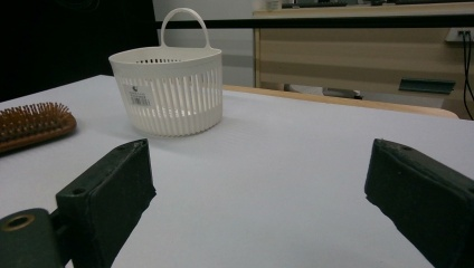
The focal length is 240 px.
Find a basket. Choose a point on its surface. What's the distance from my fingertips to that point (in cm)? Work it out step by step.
Where the fingertips would meet: at (255, 148), depth ≈ 11.2 cm
Basket: at (169, 92), depth ≈ 29.6 cm
Forward = object depth − fingertip depth = 29.6 − 11.2 = 18.4 cm
Right of the fingertips ≈ -9.0 cm
Down from the fingertips ≈ -5.8 cm
Straight-line distance = √(forward² + right² + down²) = √(18.4² + (-9.0)² + (-5.8)²) = 21.3 cm
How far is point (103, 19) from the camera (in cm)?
144.7
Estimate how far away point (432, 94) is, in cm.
121.4
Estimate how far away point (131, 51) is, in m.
0.381
